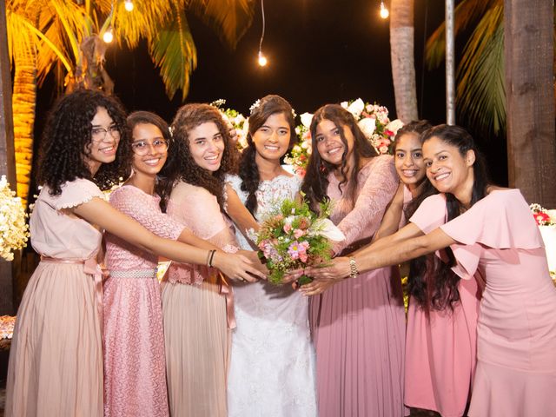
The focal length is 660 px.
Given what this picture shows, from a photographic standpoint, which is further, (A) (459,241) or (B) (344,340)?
(B) (344,340)

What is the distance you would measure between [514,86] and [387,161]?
1.98 m

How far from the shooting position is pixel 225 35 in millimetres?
14688

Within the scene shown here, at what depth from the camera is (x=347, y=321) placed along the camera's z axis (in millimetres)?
4434

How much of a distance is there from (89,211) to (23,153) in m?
12.0

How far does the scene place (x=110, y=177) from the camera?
12.9 ft

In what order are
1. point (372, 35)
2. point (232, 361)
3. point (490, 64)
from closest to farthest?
point (232, 361), point (490, 64), point (372, 35)

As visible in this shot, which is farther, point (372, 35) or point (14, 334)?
point (372, 35)

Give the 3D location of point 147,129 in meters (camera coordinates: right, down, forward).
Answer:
(-0.80, -0.49, 4.07)

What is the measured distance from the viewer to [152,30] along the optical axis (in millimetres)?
13281

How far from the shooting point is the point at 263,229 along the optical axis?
376 cm

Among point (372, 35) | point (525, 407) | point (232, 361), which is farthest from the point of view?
point (372, 35)

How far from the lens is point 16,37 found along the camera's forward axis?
43.4 feet

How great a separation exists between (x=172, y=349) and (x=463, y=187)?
1.95 m

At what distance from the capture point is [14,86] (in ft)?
47.0

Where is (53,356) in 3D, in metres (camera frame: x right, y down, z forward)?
(-1.17, 0.77, 3.44)

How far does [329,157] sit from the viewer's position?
4.59 meters

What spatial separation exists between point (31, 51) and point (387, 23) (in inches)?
341

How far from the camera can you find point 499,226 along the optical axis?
3.47m

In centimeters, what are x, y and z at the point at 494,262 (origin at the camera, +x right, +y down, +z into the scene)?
(117, 29, 358)

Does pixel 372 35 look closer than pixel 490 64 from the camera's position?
No

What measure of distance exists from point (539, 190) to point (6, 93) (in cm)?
505

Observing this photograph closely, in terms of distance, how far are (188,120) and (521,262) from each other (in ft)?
7.12
